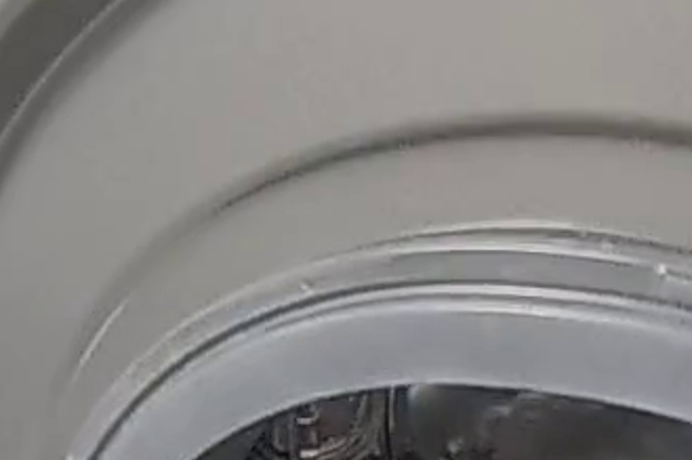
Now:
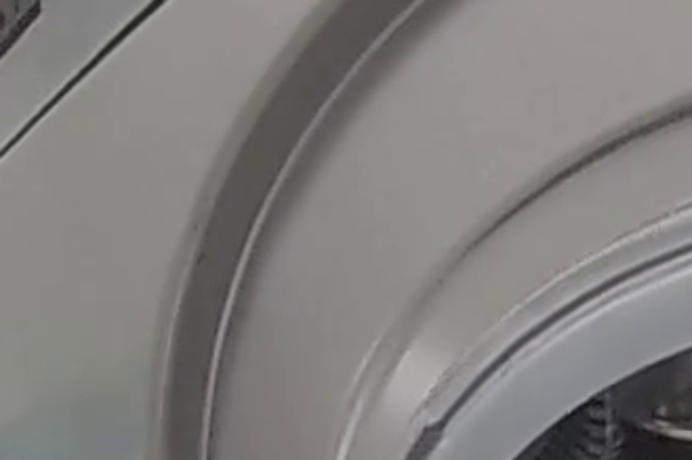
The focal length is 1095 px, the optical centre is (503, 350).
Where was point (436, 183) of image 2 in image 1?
[74, 237]
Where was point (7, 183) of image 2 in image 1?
out of view
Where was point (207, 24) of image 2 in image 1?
out of view
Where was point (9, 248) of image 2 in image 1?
out of view
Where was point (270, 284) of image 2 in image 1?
out of view
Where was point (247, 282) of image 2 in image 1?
out of view
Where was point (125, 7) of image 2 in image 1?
out of view
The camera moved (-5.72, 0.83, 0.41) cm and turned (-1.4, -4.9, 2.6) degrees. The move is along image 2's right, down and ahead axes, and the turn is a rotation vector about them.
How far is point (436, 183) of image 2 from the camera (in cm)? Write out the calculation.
Match in image 1: (74, 237)
Lens distortion: too large to triangulate
Depth ≈ 21.8 cm
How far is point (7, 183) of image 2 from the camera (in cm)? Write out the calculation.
Match in image 1: out of view, so can't triangulate
Depth ≈ 29.2 cm
